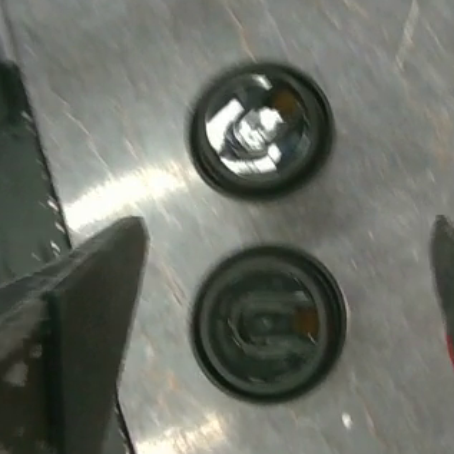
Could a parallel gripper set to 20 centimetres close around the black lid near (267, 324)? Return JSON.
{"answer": true}

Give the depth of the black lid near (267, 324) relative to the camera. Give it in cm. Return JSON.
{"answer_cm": 30.4}

